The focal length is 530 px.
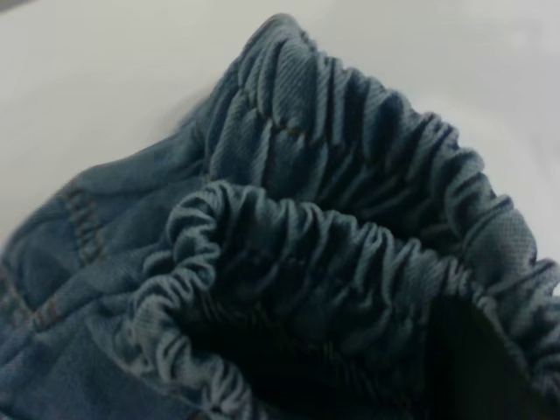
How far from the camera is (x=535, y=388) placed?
9.8 cm

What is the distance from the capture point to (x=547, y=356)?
0.325ft

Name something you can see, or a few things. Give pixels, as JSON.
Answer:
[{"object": "waistband", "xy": [349, 254]}]

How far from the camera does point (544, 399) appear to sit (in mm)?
95
